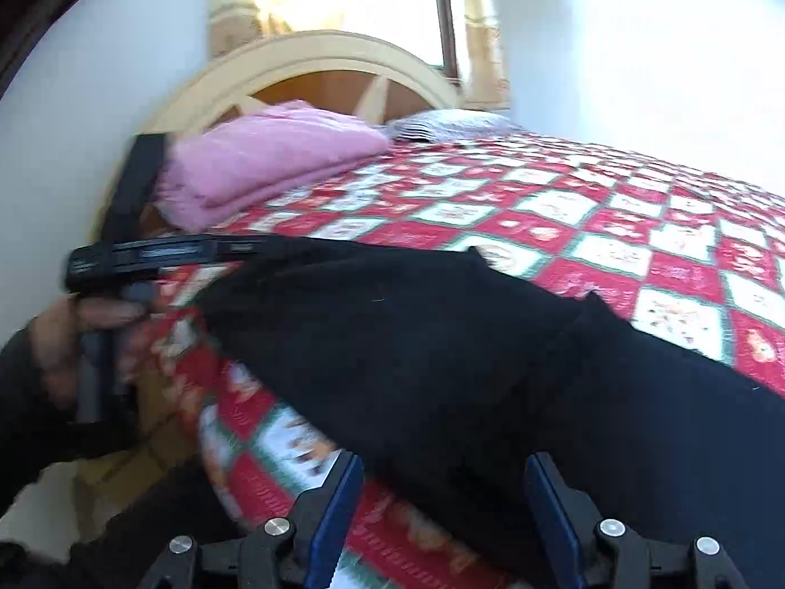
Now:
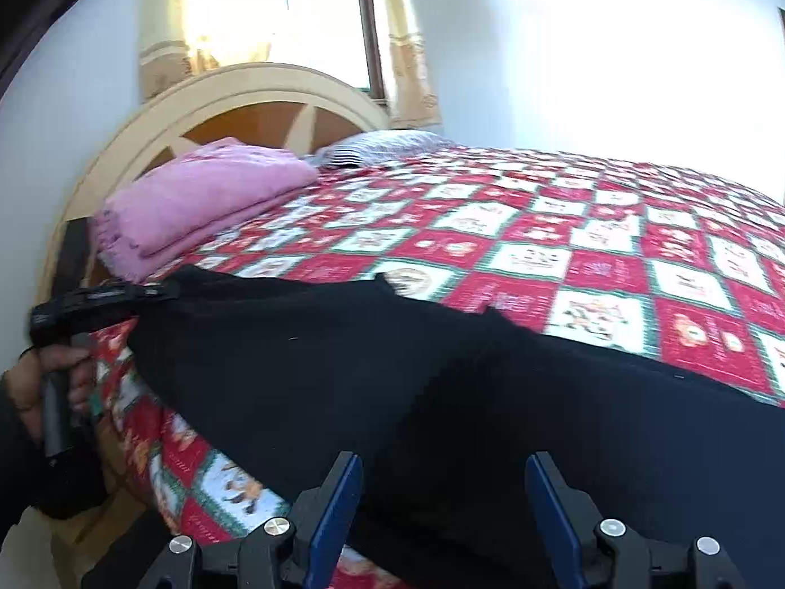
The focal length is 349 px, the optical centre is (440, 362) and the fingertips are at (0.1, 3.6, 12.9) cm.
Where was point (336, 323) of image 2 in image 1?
[425, 290]
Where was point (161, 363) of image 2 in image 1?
[224, 315]
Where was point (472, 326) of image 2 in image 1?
[568, 309]
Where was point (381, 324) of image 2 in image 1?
[471, 297]
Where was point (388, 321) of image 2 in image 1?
[478, 295]
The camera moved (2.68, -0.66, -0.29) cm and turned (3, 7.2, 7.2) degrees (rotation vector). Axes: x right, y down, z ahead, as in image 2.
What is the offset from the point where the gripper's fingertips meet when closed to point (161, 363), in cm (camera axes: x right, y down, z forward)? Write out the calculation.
In image 1: (224, 315)
Lens distortion: too large to triangulate
Depth ≈ 22.5 cm
Right of the camera ≈ -23.7 cm
Down from the camera ≈ 0.1 cm
Offset = (right, down, depth) - fingertips = (-23.7, 0.1, 22.5) - (0.1, 3.6, 12.9) = (-23.8, -3.5, 9.6) cm
Would the fingertips close on that exact spot? no
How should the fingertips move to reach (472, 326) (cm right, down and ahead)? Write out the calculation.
In image 1: (568, 309)
Lens distortion: too large to triangulate
Depth ≈ 20.6 cm
Right of the camera = (x - centre x) × depth / focal length = (472 - 440) × 20.6 / 349 = 1.9 cm
Down from the camera = (y - centre y) × depth / focal length = (326 - 362) × 20.6 / 349 = -2.1 cm
Offset = (right, down, depth) - fingertips = (1.9, -2.1, 20.6) - (0.1, 3.6, 12.9) = (1.8, -5.7, 7.7) cm
Would the fingertips close on that exact spot? no
